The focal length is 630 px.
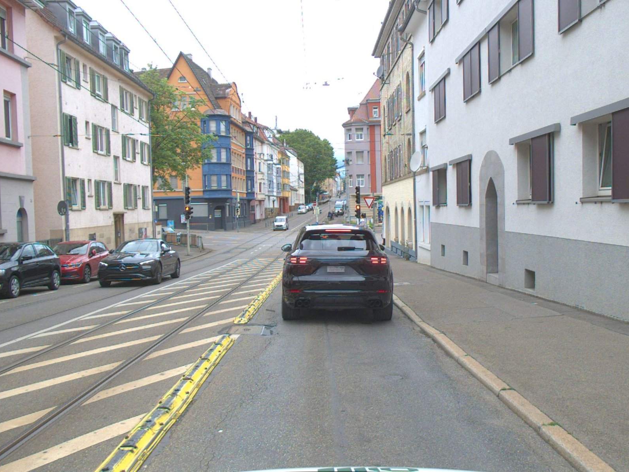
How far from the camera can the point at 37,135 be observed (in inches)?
1185

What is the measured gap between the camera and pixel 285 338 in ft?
31.9

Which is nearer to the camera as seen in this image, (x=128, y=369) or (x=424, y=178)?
(x=128, y=369)

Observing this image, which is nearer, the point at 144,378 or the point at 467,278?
the point at 144,378

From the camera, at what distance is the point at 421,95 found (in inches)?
1077

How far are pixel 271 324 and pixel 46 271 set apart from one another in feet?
34.4

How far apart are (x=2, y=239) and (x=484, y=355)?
2175cm

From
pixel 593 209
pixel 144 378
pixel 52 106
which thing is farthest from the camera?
pixel 52 106

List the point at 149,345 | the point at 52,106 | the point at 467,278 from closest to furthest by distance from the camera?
the point at 149,345 < the point at 467,278 < the point at 52,106

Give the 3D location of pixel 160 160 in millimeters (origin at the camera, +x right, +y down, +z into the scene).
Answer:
(-11668, -5491, 48665)

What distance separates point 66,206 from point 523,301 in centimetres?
2392

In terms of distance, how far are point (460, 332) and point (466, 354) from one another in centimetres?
176

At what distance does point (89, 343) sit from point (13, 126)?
19.6m

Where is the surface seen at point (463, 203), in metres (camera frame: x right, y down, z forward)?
(4.43, -0.92, 18.78)

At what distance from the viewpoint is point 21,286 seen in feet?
57.8

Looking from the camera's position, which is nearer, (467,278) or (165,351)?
(165,351)

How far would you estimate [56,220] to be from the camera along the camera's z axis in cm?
3031

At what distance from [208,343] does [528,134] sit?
7.96 meters

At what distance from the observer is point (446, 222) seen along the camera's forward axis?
21.7 m

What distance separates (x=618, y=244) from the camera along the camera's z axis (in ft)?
30.5

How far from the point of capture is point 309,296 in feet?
34.1

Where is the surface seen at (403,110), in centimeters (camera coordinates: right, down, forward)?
(459, -613, 3235)

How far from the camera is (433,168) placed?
2389cm
